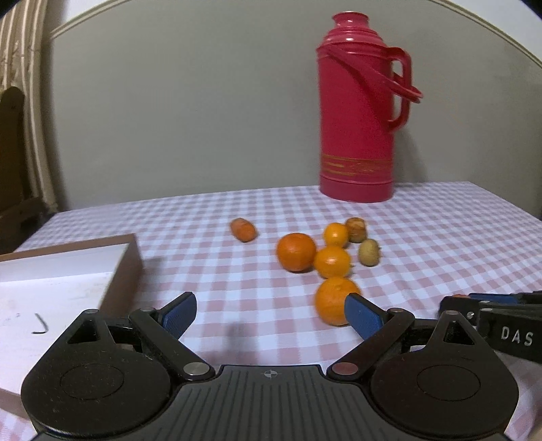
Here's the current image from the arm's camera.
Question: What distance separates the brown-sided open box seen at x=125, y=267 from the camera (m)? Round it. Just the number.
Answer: 0.21

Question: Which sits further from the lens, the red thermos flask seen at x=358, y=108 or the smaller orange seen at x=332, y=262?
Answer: red thermos flask

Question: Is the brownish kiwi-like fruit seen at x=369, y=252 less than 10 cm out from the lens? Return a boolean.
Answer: false

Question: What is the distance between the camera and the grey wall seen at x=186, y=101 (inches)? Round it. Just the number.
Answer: 19

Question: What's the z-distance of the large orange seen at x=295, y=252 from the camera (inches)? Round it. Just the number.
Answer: 10

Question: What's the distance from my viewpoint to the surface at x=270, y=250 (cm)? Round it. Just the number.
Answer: 30

